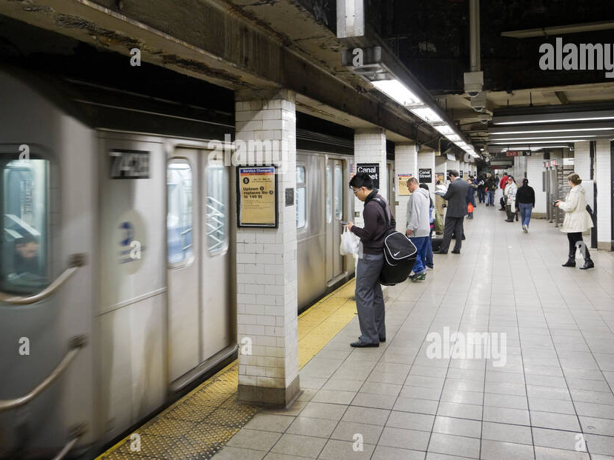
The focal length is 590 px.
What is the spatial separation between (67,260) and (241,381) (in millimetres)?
1960

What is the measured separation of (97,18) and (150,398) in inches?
108

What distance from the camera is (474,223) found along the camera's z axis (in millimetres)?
22187

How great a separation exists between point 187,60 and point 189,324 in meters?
2.19

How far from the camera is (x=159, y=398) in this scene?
14.2ft

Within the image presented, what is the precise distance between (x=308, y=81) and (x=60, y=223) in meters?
2.81

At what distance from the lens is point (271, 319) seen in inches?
186

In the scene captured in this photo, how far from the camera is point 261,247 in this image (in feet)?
15.5

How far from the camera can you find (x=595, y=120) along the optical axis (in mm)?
9489

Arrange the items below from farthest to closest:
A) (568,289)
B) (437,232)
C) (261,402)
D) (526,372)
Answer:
(437,232) → (568,289) → (526,372) → (261,402)

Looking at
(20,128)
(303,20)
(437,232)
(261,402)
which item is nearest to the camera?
(20,128)

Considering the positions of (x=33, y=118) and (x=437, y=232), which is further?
(x=437, y=232)

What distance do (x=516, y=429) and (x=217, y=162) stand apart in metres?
3.03

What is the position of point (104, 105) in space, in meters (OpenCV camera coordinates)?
(-1.25, -0.77, 3.52)

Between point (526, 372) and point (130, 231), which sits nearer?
point (130, 231)

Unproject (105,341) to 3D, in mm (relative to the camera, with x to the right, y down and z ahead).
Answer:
(-1243, 685, 3607)

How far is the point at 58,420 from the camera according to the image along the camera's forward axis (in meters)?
3.25

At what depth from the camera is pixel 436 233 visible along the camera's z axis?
15688mm

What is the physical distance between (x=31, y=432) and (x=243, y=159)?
251cm

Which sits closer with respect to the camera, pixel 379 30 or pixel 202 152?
pixel 202 152

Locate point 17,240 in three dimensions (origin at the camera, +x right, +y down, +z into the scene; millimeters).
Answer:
(-1600, 60, 3150)

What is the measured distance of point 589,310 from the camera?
7.98m

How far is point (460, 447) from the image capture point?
4049mm
